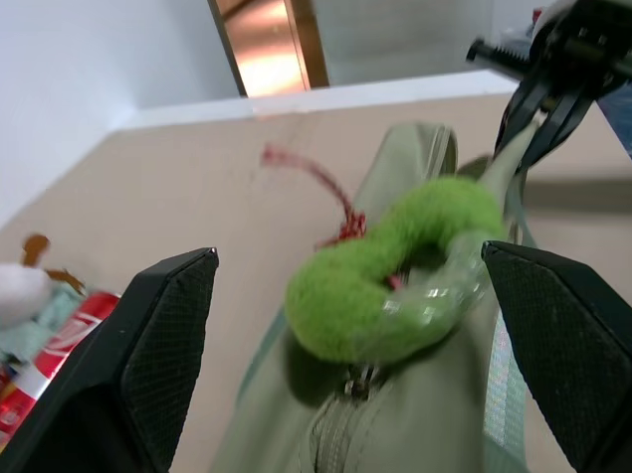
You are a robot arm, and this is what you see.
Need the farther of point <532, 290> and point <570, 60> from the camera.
point <570, 60>

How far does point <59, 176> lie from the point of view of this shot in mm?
650

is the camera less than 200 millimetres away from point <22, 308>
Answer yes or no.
No

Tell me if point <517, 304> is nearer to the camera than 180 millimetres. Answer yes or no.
Yes

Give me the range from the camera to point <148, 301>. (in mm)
70

